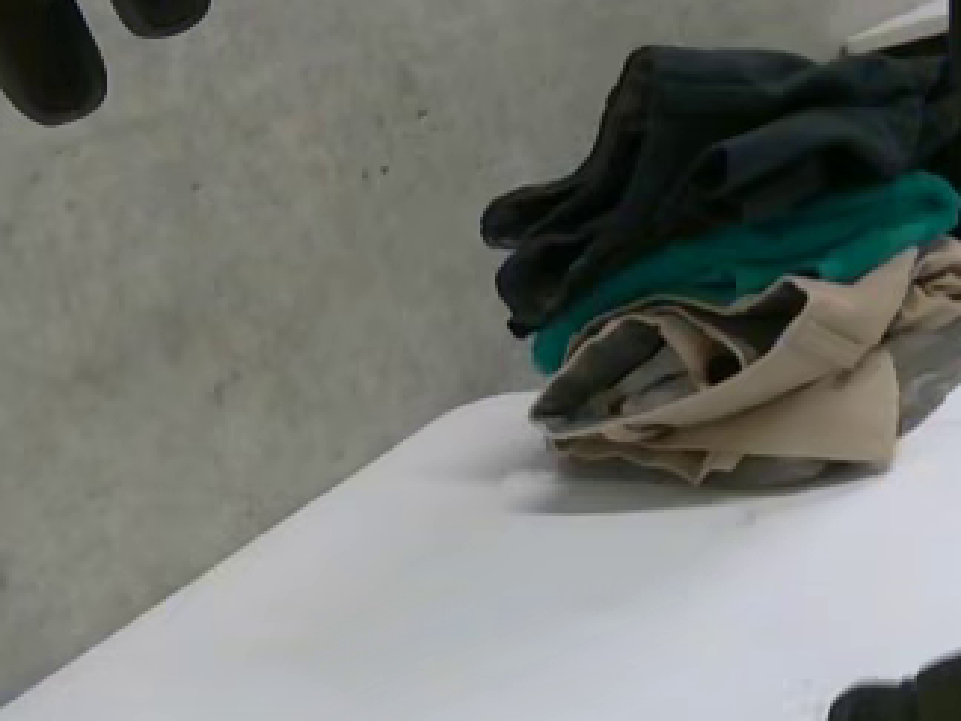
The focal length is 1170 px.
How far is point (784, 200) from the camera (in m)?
0.57
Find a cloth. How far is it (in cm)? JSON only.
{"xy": [713, 137], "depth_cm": 57.7}
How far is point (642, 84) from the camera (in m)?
0.58
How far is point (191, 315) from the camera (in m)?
0.81
